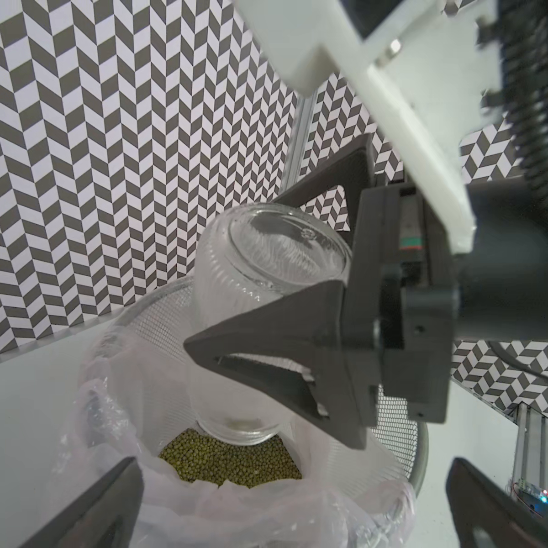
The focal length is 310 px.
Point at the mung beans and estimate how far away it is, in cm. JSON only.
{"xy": [233, 462], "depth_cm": 35.9}
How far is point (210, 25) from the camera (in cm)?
46.9
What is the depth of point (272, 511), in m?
0.142
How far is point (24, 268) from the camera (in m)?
0.431
